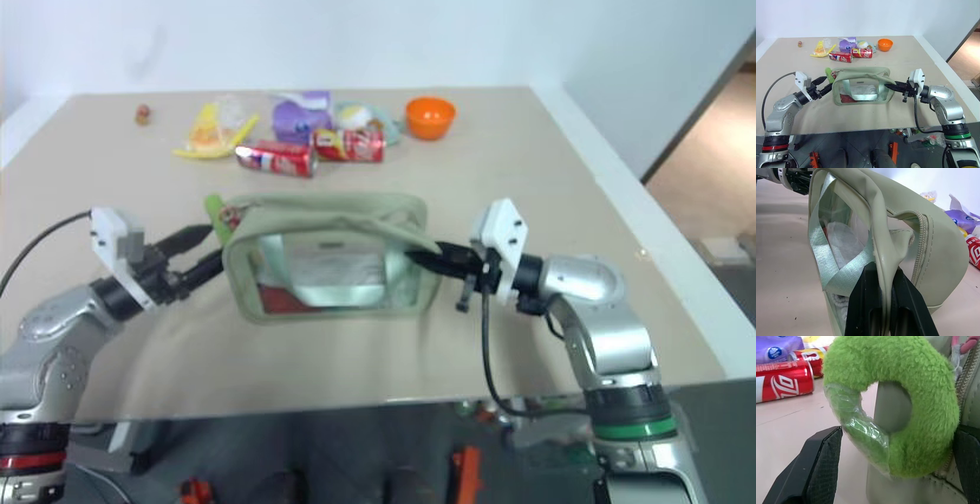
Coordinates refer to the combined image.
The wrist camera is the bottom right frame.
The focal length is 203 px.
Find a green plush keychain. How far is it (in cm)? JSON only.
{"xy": [918, 400], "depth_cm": 8.9}
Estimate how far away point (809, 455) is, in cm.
7.1
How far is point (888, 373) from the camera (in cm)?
9.1
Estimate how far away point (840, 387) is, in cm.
9.6
